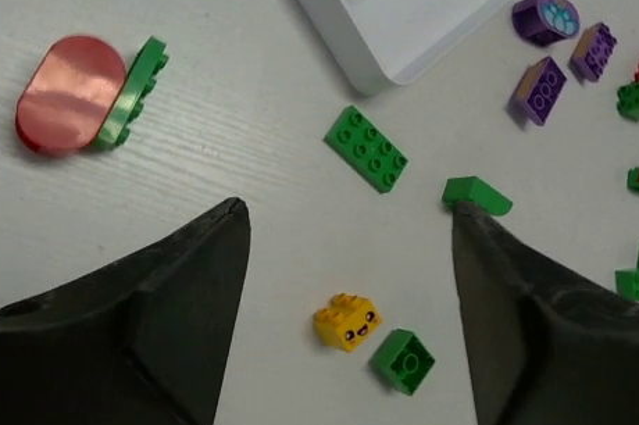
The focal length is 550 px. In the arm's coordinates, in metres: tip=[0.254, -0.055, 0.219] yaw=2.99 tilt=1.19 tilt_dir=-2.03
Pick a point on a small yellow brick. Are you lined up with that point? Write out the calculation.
Small yellow brick: pixel (349, 321)
Spot straight below the gripper: (146, 237)
Gap right in the image ≈ 0.121 m
Gap up in the image ≈ -0.050 m
Image right, in the arm's axes = (cos(yaw), sin(yaw)) = (cos(2.99), sin(2.99)) = (-0.989, 0.151)
Image up, in the arm's axes = (-sin(yaw), cos(yaw)) = (-0.151, -0.989)
Move = gap right × image right + gap up × image up = 0.121 × (-0.989, 0.151) + (-0.050) × (-0.151, -0.989) = (-0.112, 0.068) m
New position = tip + move = (0.254, -0.055) + (-0.112, 0.068) = (0.142, 0.013) m
Distance to move = √((-0.112)² + 0.068²) = 0.131 m
Lined up (within 0.02 m)? 0.131 ≥ 0.02, so no
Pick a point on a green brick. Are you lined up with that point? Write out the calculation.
Green brick: pixel (403, 360)
Spot straight below the gripper: (146, 237)
Gap right in the image ≈ 0.173 m
Gap up in the image ≈ -0.081 m
Image right, in the arm's axes = (cos(yaw), sin(yaw)) = (cos(2.99), sin(2.99)) = (-0.989, 0.151)
Image up, in the arm's axes = (-sin(yaw), cos(yaw)) = (-0.151, -0.989)
Move = gap right × image right + gap up × image up = 0.173 × (-0.989, 0.151) + (-0.081) × (-0.151, -0.989) = (-0.159, 0.106) m
New position = tip + move = (0.254, -0.055) + (-0.159, 0.106) = (0.095, 0.051) m
Distance to move = √((-0.159)² + 0.106²) = 0.191 m
Lined up (within 0.02 m)? 0.191 ≥ 0.02, so no
